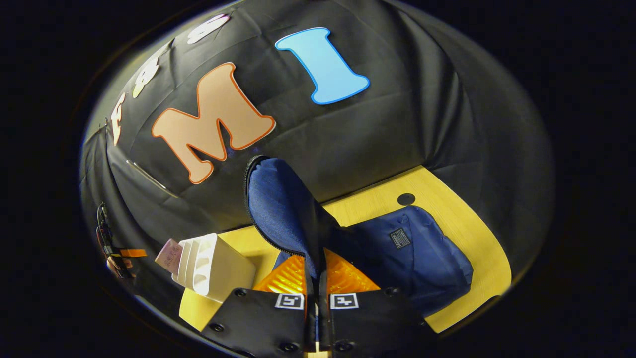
whats closer to the camera the spot at (278, 86) or the spot at (237, 133)
spot at (278, 86)

Does the spot at (360, 102) appear closer to the camera than the spot at (194, 178) in this picture? True or false?
true

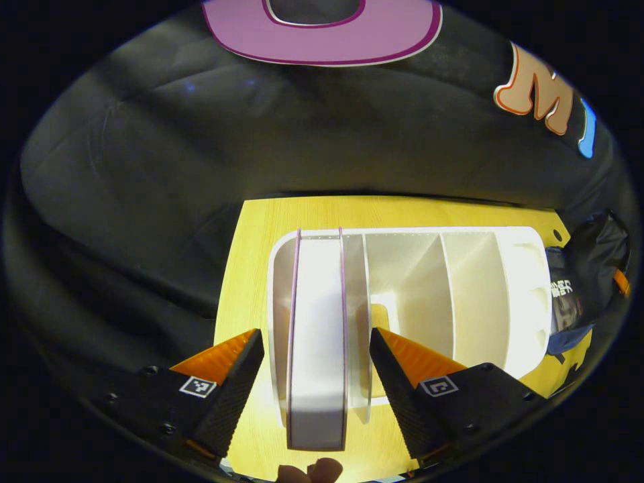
whats closer to the camera the spot at (272, 198) or the spot at (247, 325)
spot at (247, 325)

Does the spot at (306, 100) appear closer to the camera than the spot at (147, 294) in this picture? True or false?
true

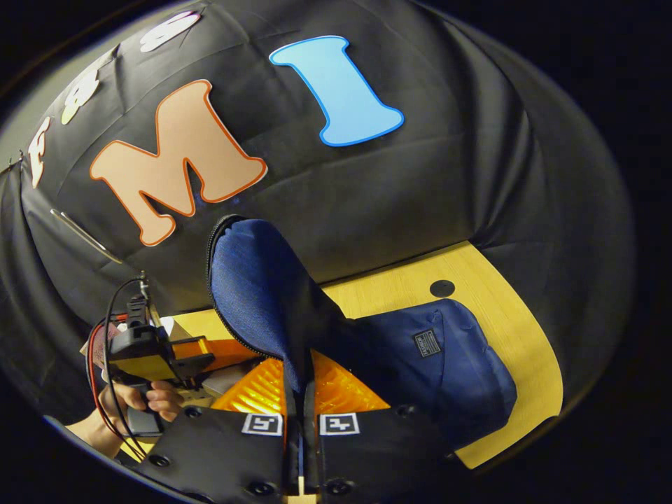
whats closer to the camera the spot at (466, 147) or the spot at (242, 287)
spot at (242, 287)

Does the spot at (364, 184) appear closer to the camera than the spot at (442, 404) in this picture? True or false?
false

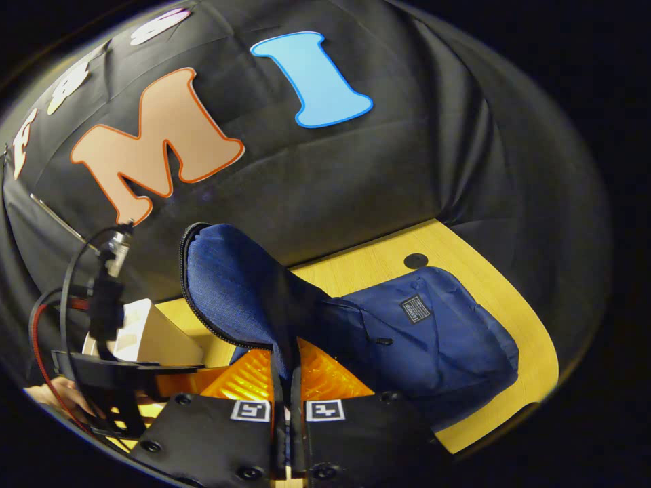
whats closer to the camera the spot at (418, 211) or the spot at (169, 230)
spot at (169, 230)

Does the spot at (190, 274) appear closer to the camera than the spot at (407, 318) in this picture? True or false?
true

